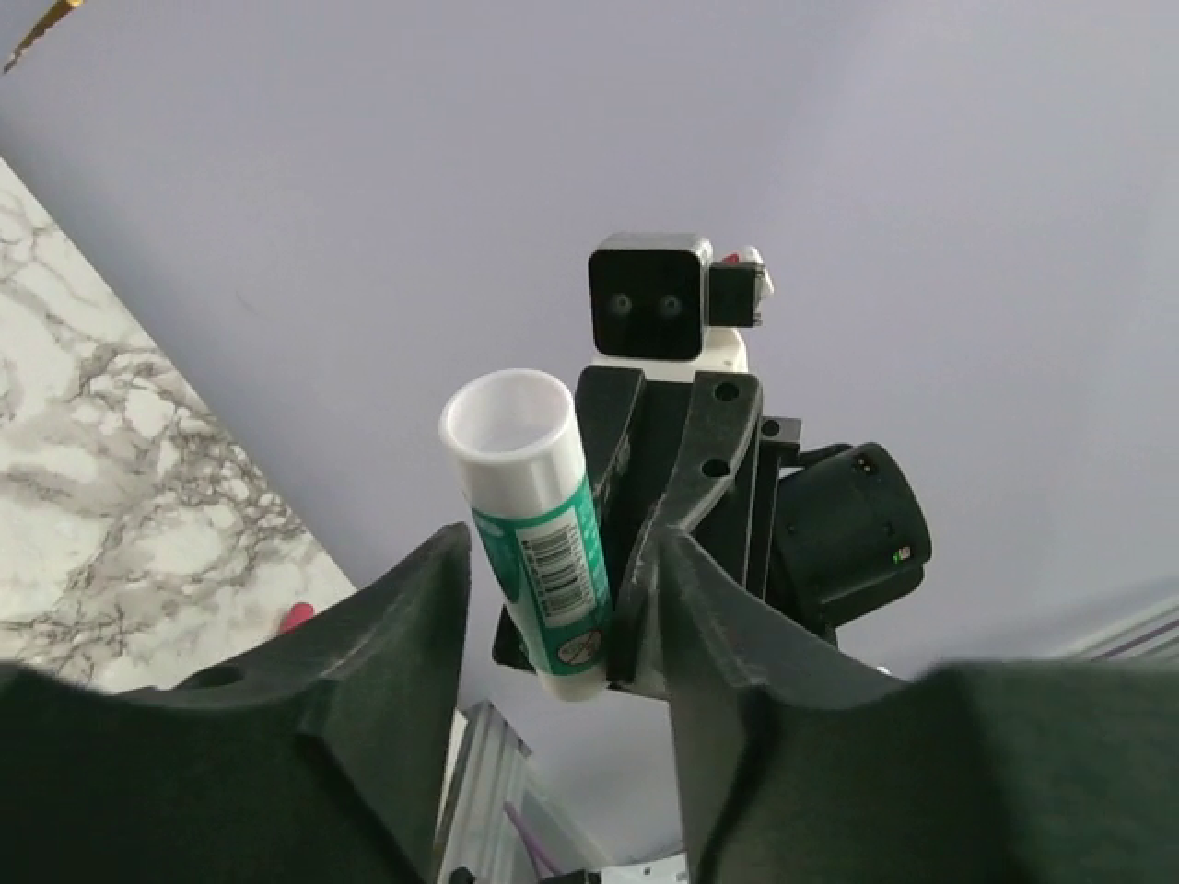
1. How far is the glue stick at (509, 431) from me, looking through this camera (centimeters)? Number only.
10.6
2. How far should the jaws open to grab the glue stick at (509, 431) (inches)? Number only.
0.7
